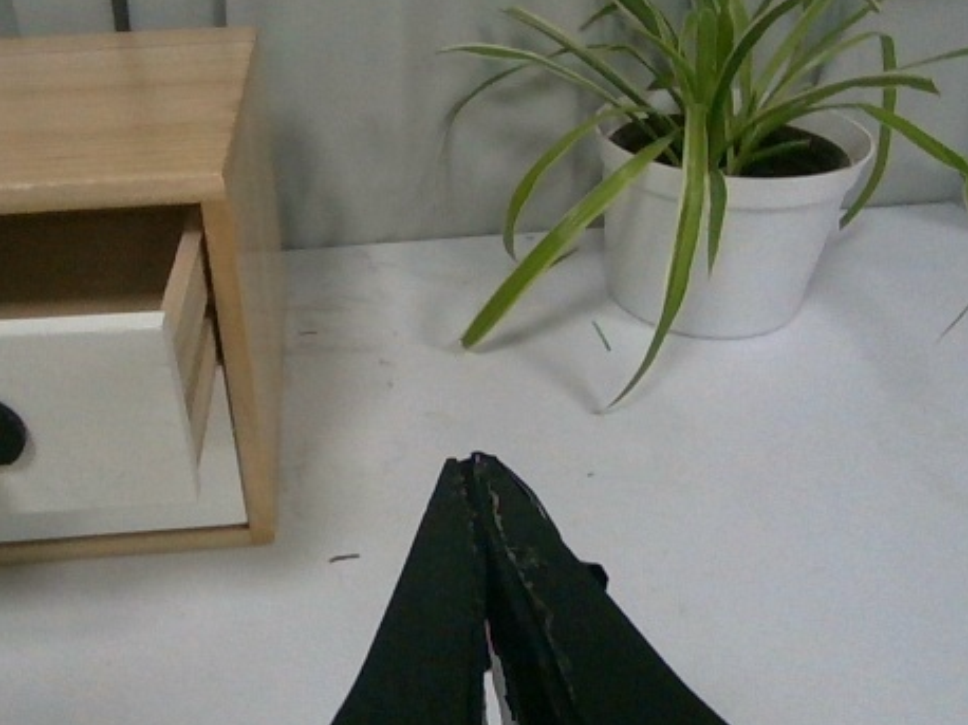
- What direction, left or right, puts the gripper in line with the drawer located at (75, 383)?
- left
- How far past the fingertips, in the pointing direction, is the drawer located at (75, 383) (mm)?
- about 141 mm
